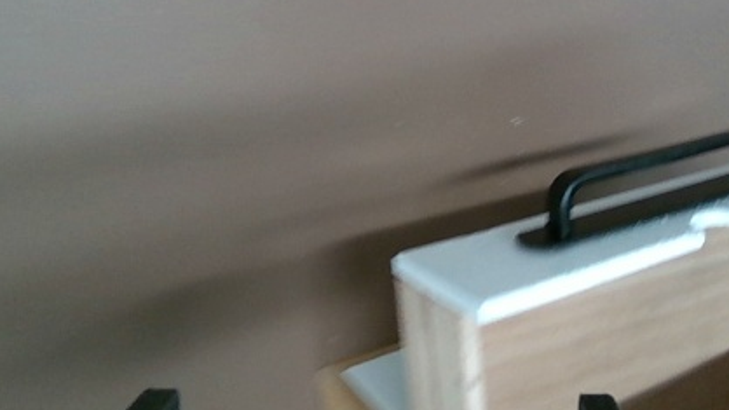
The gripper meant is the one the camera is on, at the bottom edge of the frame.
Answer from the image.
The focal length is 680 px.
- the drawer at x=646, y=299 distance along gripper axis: 28 cm
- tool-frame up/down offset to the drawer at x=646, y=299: down: 6 cm
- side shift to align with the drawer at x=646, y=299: right: 16 cm
